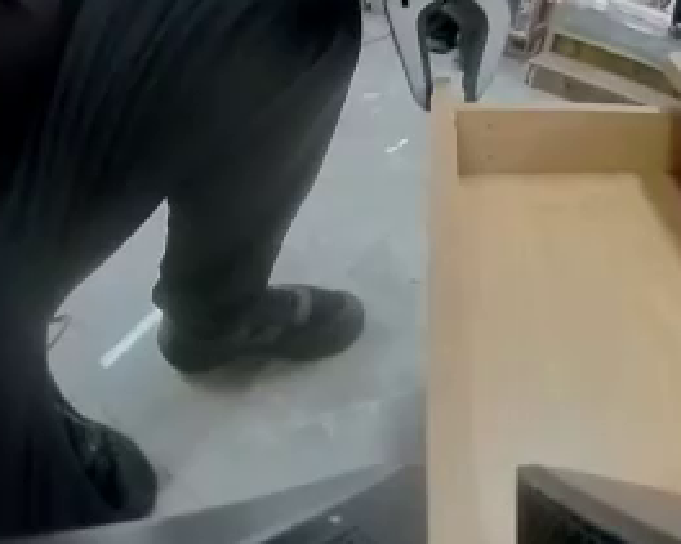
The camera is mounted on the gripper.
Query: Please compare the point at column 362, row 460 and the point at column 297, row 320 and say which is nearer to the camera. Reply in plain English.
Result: Pretty sure it's the point at column 362, row 460.
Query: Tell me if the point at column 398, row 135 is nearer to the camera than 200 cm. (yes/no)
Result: yes
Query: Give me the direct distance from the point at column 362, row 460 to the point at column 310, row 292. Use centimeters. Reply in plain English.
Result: It's about 24.8 cm.
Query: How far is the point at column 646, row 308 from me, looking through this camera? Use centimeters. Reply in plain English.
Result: I'd estimate 19.2 cm.
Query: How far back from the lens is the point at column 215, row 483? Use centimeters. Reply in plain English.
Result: Roughly 48.7 cm.
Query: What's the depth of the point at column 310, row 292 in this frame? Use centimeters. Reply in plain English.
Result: Estimated at 59.2 cm.
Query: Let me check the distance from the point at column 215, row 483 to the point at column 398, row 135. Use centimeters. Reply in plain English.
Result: It's about 96.7 cm.
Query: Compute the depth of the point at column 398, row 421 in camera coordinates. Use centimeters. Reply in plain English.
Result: Depth: 51.6 cm.
